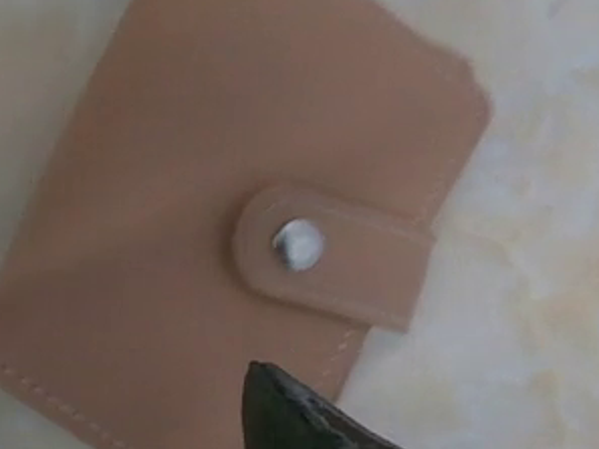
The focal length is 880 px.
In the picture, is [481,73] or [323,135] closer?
[323,135]

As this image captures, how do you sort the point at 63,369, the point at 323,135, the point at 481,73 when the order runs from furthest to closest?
the point at 481,73, the point at 323,135, the point at 63,369

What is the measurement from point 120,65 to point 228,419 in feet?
0.23

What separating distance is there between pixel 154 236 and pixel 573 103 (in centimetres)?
11.3

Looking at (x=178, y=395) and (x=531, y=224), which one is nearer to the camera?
(x=178, y=395)

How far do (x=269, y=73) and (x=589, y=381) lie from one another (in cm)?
11.0

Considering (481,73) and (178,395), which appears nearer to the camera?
(178,395)

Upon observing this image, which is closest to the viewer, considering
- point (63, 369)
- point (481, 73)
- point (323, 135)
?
point (63, 369)

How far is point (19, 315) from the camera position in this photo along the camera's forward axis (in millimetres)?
153

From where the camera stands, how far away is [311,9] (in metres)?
0.18

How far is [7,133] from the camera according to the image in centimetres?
17.4

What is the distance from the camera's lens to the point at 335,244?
17.2 cm

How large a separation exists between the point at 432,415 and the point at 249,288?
0.06 meters

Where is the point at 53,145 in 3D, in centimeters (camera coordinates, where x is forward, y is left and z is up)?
(17.8, 5.1, 1.7)

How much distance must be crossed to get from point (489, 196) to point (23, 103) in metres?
0.11

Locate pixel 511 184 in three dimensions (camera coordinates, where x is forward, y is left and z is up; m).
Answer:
(0.217, -0.046, 0.009)

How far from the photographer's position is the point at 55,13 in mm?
179

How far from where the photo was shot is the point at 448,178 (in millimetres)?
184

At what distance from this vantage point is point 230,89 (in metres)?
0.17

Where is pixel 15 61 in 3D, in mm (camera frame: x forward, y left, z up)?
(175, 59, 34)

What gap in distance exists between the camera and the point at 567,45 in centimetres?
22.5

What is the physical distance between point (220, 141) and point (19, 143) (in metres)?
0.04

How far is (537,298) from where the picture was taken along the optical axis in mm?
219
